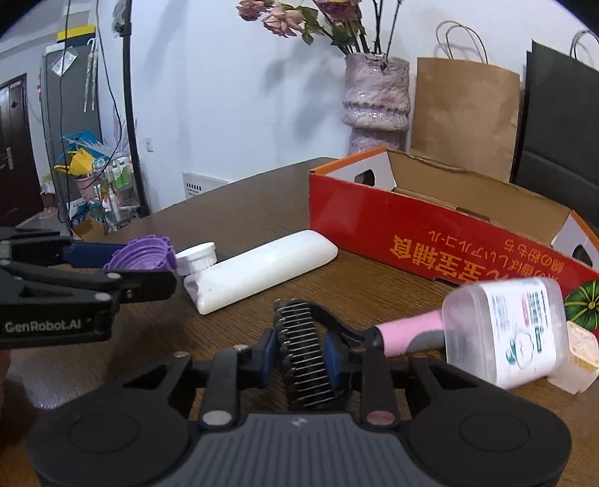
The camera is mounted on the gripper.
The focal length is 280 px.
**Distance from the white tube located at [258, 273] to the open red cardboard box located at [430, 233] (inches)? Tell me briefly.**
It's about 5.6 inches.

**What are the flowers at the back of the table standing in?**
A marbled-looking vase

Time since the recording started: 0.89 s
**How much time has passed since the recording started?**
0.89 s

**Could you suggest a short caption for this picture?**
Robot grippers at a cluttered table

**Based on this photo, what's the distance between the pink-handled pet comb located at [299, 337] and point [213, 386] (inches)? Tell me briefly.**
~2.9 inches

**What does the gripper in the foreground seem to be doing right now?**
Gripping a brush or comb

